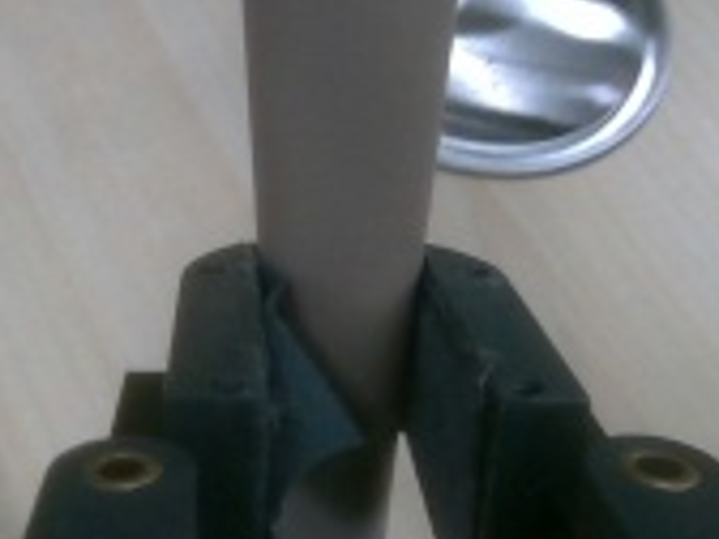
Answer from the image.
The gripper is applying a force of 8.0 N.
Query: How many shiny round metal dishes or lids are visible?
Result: Just one
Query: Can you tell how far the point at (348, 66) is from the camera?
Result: 7.5 cm
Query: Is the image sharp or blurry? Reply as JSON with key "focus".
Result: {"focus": "blurry"}
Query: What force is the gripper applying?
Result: The gripper is applying a force of 8.0 N.
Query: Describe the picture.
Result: A dark gripper holds a long grayish object above a light wood-look surface, with a shiny round metal item partly visible behind it.
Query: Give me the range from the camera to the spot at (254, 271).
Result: 9.4 cm
